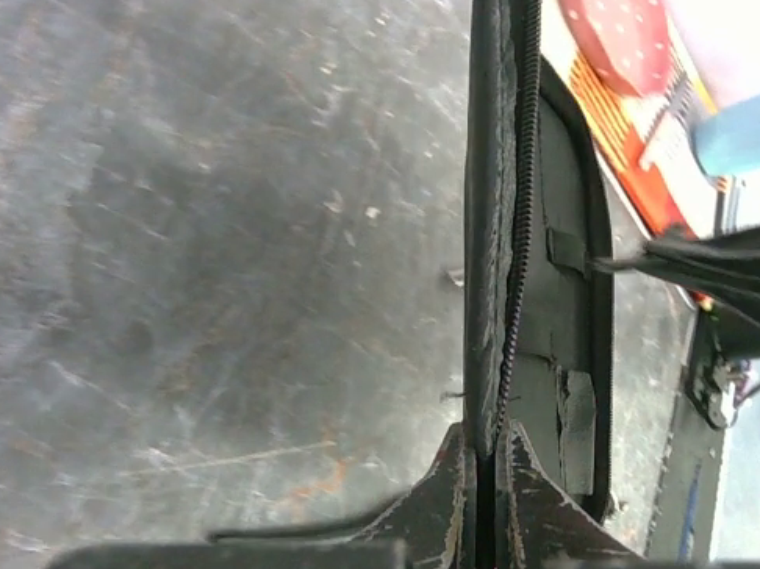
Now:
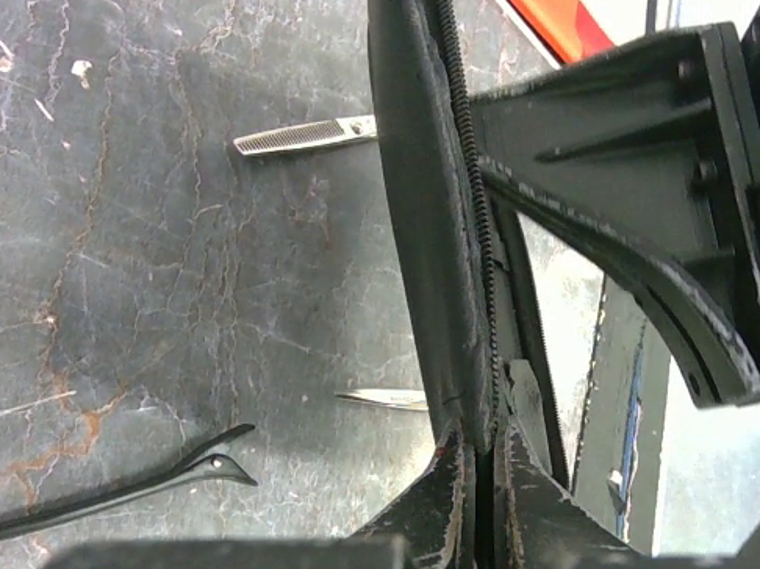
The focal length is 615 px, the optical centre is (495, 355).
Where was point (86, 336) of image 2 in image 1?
[347, 402]
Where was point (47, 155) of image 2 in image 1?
[346, 269]
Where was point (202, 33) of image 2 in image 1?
[441, 196]
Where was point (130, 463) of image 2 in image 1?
[356, 504]
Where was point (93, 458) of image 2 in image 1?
[336, 496]
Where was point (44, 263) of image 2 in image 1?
[333, 344]
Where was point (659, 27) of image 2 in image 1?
[722, 217]
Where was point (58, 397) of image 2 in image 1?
[325, 445]
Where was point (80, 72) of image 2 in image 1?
[372, 215]
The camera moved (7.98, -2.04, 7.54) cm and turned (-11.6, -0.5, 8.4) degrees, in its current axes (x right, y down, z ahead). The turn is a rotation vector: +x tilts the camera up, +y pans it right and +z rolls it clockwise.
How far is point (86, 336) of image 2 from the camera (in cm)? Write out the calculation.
Same point in image 1: (347, 402)
Lens distortion: small
With the camera's turn undone = (347, 402) rotated by (11.6, 0.5, -8.4) degrees = (352, 298)
Parallax in x = 352 − 86 = 266 px
Pixels from centre = 352 − 495 = -143 px
Depth = (focal length × move right − pixels from centre × move ahead) / parallax = (615 × 7.98 − (-143) × 7.54) / 266 = (4907.7 − (-1078.22)) / 266 = 5985.92 / 266 = 22.5 cm
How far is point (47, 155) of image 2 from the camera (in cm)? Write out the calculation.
Same point in image 1: (346, 269)
Lens distortion: small
With the camera's turn undone = (346, 269) rotated by (11.6, 0.5, -8.4) degrees = (324, 161)
Parallax in x = 324 − 47 = 277 px
Pixels from centre = 324 − 495 = -171 px
Depth = (focal length × move right − pixels from centre × move ahead) / parallax = (615 × 7.98 − (-171) × 7.54) / 277 = (4907.7 − (-1289.34)) / 277 = 6197.04 / 277 = 22.4 cm
